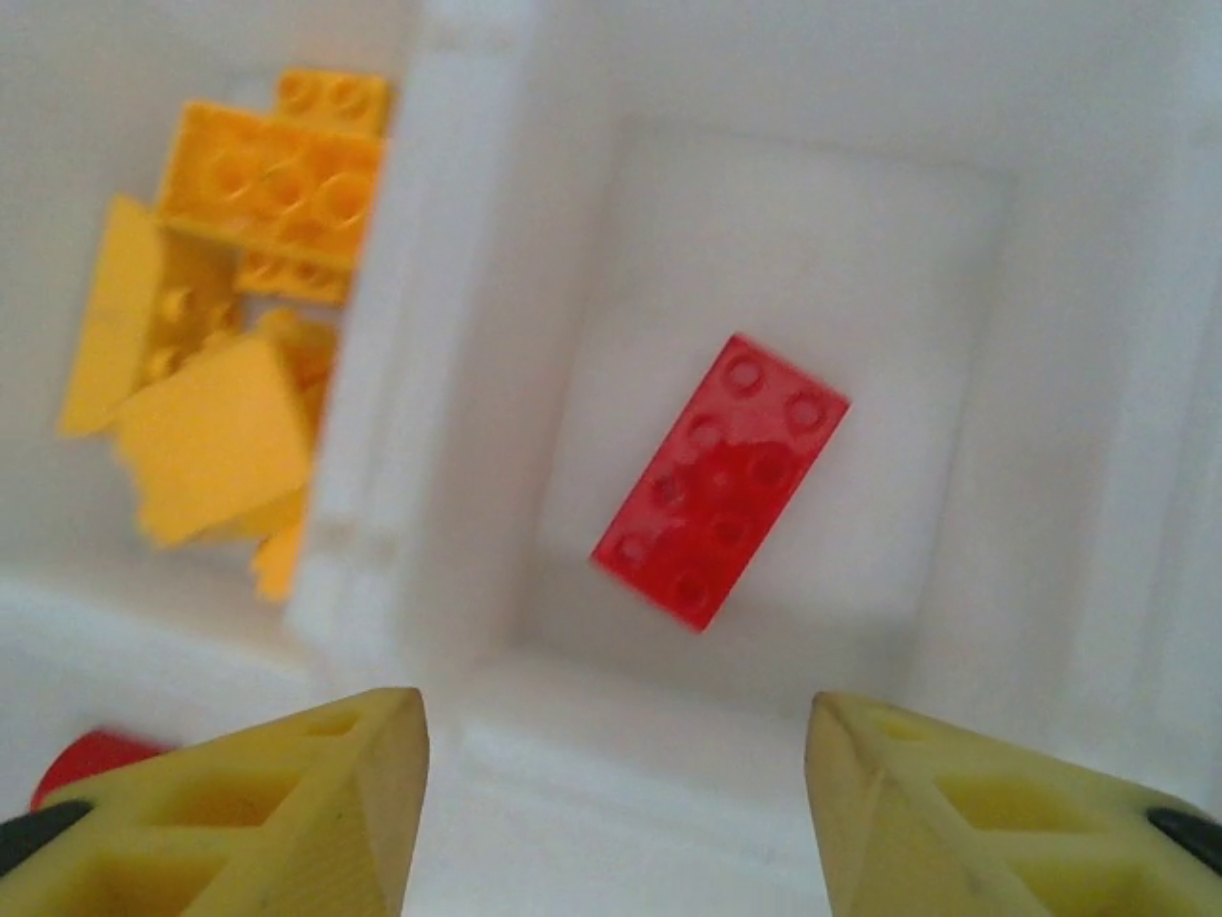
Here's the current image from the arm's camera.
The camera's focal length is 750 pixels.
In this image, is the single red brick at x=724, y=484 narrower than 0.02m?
no
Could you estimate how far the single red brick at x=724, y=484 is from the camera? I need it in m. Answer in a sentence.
From the lens, the single red brick at x=724, y=484 is about 0.170m away.
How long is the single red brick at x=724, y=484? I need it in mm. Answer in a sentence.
The span of the single red brick at x=724, y=484 along its longest direction is 63mm.
